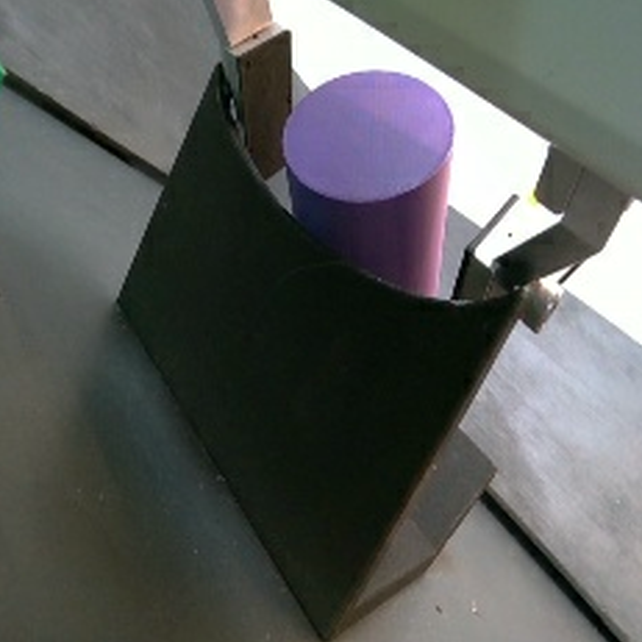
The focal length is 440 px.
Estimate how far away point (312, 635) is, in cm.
10.2
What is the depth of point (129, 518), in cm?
9.2
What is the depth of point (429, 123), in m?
0.123
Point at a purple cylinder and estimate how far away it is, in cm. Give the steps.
Pixel: (368, 154)
Edges: (289, 173), (444, 186)
Size in the image = √((444 − 289)² + (186 − 173)²) = 156 px
Actual size ≈ 4.2 cm
Depth = focal length × actual size ÷ size in the image = 440 × 4.2 ÷ 156 = 11.8 cm
